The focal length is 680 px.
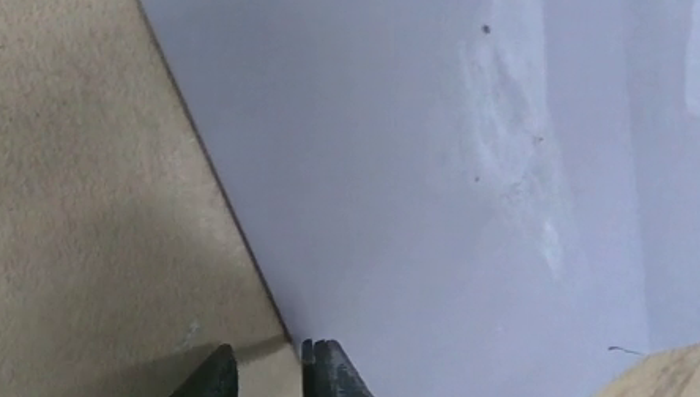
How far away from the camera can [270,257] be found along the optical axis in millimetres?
146

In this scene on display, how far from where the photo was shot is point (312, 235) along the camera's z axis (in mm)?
149

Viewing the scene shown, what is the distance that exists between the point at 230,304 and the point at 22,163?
0.172 feet

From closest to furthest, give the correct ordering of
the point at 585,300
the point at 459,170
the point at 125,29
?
1. the point at 125,29
2. the point at 459,170
3. the point at 585,300

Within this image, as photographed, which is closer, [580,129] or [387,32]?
[387,32]

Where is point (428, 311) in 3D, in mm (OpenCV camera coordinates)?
(20, 29, 175)

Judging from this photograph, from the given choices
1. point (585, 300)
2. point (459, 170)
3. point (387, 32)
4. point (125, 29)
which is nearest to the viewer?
point (125, 29)

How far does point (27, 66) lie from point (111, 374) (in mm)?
63

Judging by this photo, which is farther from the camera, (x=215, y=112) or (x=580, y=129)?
(x=580, y=129)

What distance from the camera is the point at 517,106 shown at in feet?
0.560

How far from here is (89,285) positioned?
0.127m

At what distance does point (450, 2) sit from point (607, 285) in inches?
4.36

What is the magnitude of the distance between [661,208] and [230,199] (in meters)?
0.146

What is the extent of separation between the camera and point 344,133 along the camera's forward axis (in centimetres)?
14.6

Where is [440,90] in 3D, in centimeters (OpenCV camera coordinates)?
(2.0, -2.4, 15.6)

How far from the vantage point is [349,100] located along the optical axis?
0.144m

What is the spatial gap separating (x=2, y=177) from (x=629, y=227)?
0.176 meters

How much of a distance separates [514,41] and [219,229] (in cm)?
8.3

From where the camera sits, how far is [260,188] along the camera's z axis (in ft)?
0.456

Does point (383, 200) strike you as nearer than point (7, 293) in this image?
No

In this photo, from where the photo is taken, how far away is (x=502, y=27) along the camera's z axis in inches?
6.34

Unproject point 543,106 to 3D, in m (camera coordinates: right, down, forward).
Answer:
(0.049, -0.023, 0.176)

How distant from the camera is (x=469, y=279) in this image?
0.590 ft
